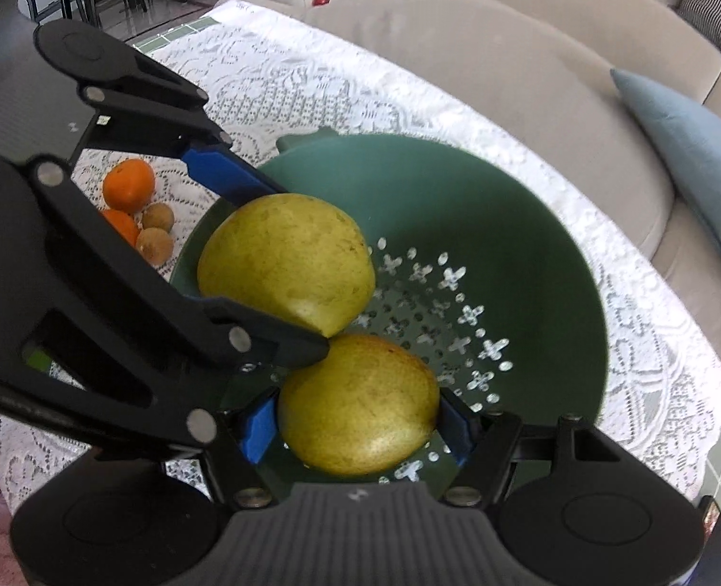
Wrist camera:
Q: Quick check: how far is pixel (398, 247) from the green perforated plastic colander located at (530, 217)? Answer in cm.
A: 9.2 centimeters.
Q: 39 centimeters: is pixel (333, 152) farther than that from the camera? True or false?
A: False.
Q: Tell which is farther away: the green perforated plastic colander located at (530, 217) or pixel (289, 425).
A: The green perforated plastic colander located at (530, 217).
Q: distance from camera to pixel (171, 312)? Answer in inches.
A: 2.8 inches.
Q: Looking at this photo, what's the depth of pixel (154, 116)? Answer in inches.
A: 3.7 inches.
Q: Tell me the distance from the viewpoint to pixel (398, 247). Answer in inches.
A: 9.4 inches.
